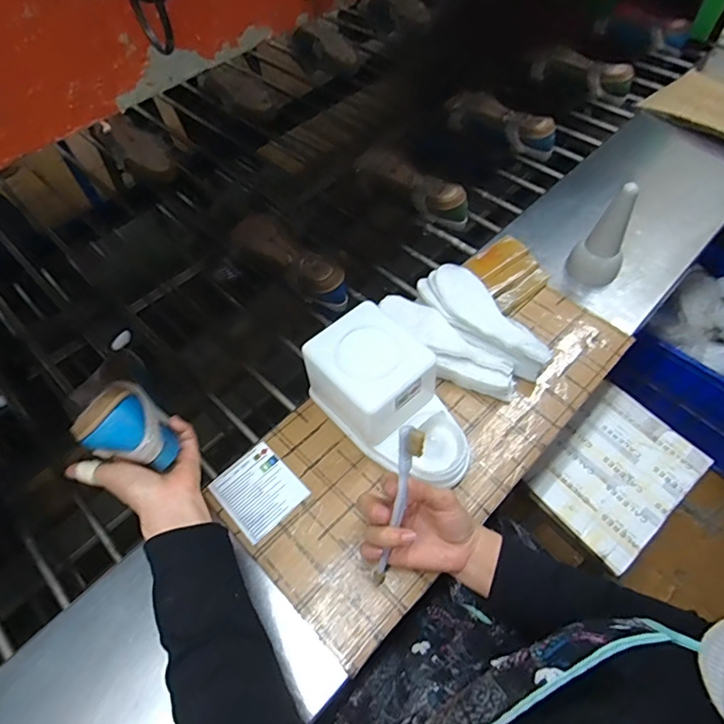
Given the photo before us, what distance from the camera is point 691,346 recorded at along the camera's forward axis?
1.20 meters

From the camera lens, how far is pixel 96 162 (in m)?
0.84

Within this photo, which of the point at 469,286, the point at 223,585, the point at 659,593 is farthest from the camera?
the point at 659,593

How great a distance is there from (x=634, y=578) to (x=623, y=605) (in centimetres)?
90.4

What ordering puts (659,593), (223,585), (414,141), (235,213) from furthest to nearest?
(659,593) > (235,213) > (414,141) > (223,585)

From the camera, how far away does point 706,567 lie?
118.0cm

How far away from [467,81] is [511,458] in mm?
969

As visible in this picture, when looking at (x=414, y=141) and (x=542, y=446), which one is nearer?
(x=542, y=446)

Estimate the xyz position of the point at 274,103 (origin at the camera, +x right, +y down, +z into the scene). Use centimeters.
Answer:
(-18.6, -55.2, 100.5)

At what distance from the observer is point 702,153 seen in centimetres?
80.8

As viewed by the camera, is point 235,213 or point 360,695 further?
point 235,213

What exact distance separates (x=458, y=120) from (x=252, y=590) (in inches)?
34.84

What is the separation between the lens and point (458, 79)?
1.11 m

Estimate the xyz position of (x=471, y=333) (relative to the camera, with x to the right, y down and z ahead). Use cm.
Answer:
(13.3, -3.5, 57.5)

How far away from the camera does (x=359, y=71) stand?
1106mm

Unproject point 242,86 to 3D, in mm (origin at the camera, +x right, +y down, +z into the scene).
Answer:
(-255, -588, 1007)

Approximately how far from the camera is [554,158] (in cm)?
89.6

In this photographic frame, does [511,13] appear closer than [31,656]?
No

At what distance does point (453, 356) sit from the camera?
21.81 inches

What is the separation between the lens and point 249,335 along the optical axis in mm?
980

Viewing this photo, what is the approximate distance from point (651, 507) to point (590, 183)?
0.53 metres

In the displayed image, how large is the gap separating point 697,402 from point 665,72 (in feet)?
2.63

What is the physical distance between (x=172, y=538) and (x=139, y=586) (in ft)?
0.37
